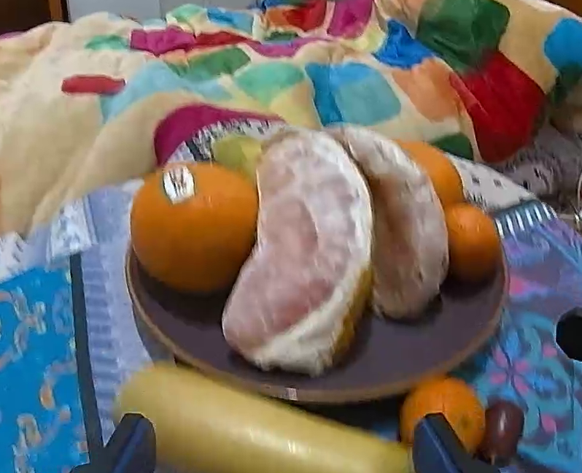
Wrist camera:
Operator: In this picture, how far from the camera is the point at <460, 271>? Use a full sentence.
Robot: The point at <460, 271> appears at a camera distance of 20.1 centimeters.
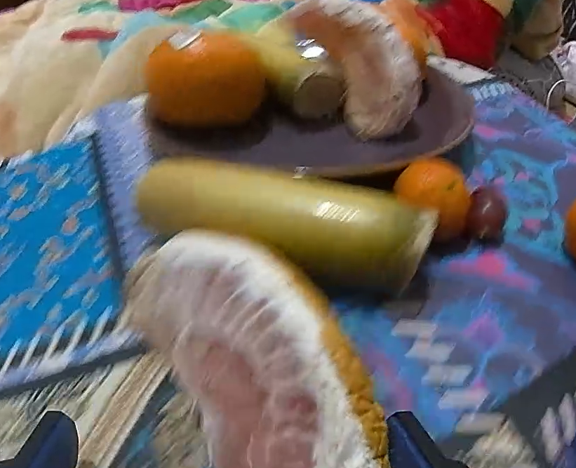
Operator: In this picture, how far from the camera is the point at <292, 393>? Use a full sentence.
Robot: The point at <292, 393> appears at a camera distance of 10.3 centimeters.
